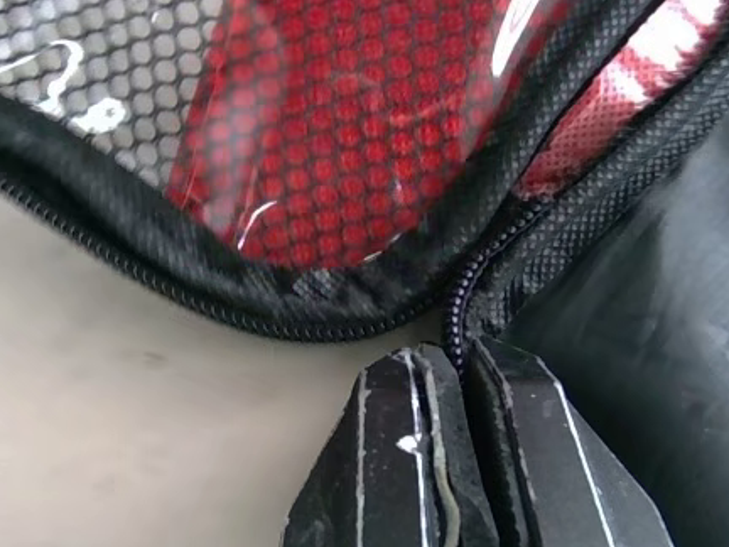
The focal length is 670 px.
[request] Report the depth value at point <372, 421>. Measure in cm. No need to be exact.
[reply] 7cm
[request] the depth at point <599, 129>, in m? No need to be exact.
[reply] 0.10m
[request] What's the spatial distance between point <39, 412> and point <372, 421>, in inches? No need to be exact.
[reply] 3in
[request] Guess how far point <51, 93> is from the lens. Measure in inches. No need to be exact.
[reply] 4in
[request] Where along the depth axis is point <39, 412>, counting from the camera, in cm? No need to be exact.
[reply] 11cm
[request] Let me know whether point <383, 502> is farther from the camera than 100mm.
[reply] No
